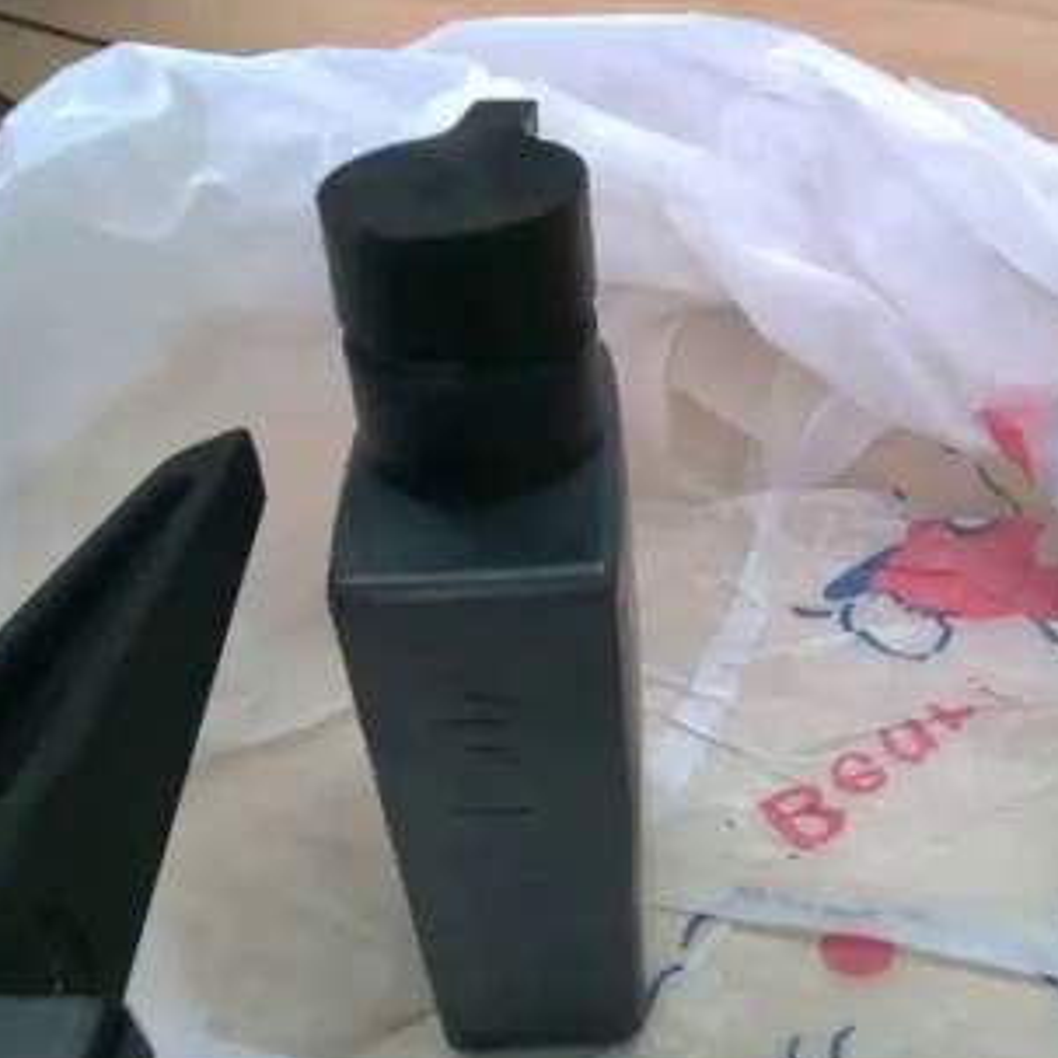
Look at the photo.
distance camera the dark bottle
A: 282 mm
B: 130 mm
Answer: B
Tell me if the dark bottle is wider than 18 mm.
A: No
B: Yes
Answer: B
